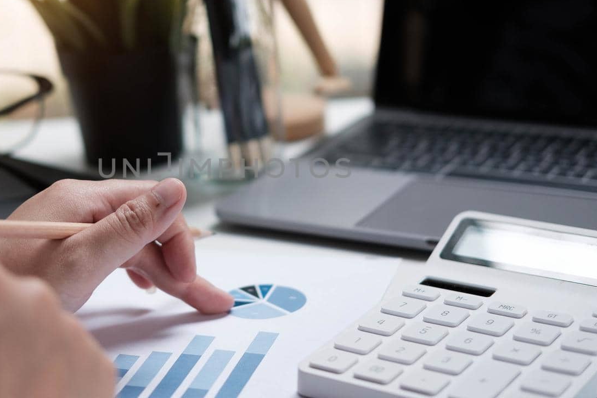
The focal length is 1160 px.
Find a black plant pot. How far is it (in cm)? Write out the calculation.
Pixel: (126, 106)
Edge pixels: (82, 54), (167, 163)
Size in pixels = √((167 - 82)² + (163 - 54)²) = 138 px
True size ≈ 9.5 cm
Distance = focal length × true size / size in pixels = 1160 × 9.5 / 138 = 79.9 cm
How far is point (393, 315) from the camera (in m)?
0.548
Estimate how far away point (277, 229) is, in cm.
69.3
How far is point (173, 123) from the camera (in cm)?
81.5
